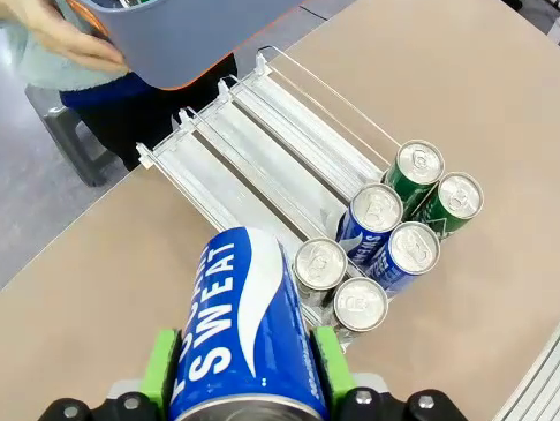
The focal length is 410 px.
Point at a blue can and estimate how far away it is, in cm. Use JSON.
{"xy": [248, 406], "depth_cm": 9.8}
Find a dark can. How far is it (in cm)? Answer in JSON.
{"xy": [411, 253], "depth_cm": 37.0}
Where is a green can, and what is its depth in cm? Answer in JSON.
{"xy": [452, 204], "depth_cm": 38.2}
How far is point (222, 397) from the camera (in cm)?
9.9
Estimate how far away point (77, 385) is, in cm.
48.3
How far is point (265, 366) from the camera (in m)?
0.109
